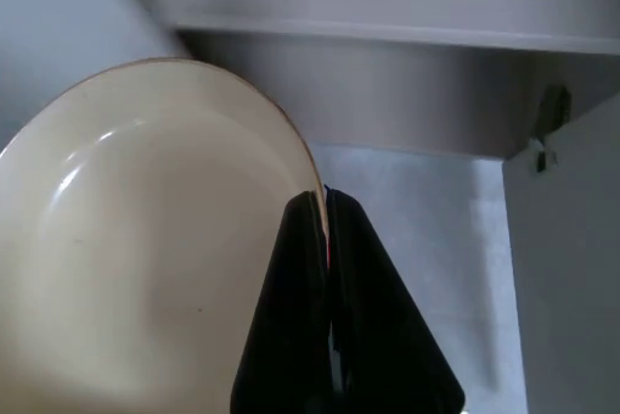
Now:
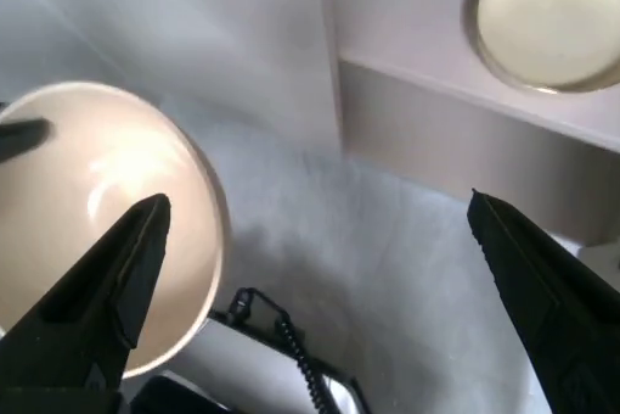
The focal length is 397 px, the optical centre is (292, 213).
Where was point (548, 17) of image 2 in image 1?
out of view
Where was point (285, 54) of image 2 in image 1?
[106, 41]
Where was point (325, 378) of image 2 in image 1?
hidden
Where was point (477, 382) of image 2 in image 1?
[447, 327]
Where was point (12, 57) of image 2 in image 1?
out of view
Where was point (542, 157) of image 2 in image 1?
[443, 84]
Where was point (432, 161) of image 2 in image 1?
[337, 119]
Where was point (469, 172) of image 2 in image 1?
[377, 119]
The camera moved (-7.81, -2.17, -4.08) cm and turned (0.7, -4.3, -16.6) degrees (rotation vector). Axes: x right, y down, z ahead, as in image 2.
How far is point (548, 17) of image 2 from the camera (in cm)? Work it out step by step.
Same point in image 1: out of view, so can't triangulate
Depth by eye ≈ 33.2 cm
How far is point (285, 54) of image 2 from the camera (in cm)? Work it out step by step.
Same point in image 1: (106, 41)
Lens distortion: small
With the camera's turn undone = (106, 41) rotated by (-0.7, 4.3, 16.6) degrees = (195, 11)
Disparity in x = 195 − 285 = -90 px
Pixels from centre = 195 − 292 = -97 px
Depth = (focal length × move right − pixels from centre × move ahead) / disparity = (397 × (-7.81) − (-97) × (-4.08)) / (-90) = (-3100.57 − 395.76) / (-90) = -3496.33 / (-90) = 38.8 cm
